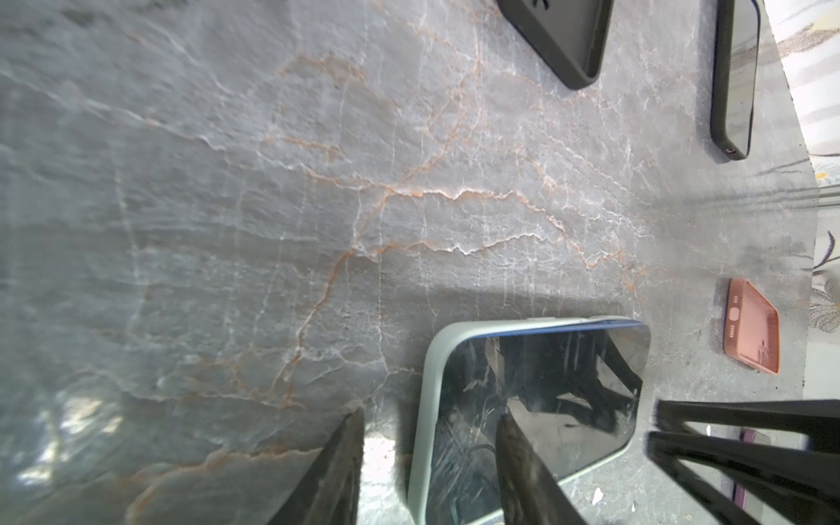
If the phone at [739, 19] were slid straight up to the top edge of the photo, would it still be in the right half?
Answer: Yes.
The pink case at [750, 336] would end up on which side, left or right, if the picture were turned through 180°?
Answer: Left.
